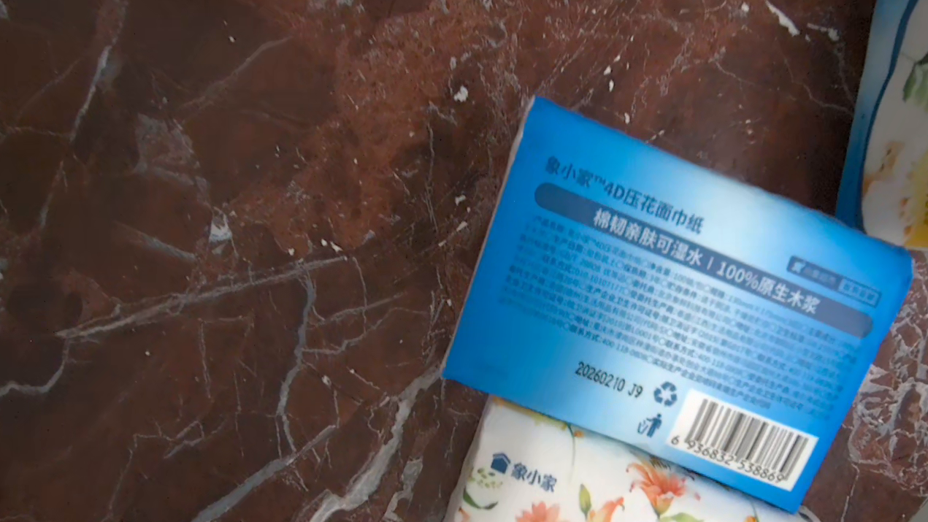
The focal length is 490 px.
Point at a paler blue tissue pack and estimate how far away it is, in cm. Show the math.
Pixel: (680, 312)
Endpoints: (488, 235), (860, 384)
Apparent size = sqrt((860 - 488)^2 + (384 - 235)^2) = 401 px
Actual size ≈ 12.7 cm
Depth = focal length * actual size / apparent size = 490 * 12.7 / 401 = 15.5 cm
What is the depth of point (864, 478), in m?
0.240
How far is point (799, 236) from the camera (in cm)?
15.0
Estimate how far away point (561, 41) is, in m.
0.212
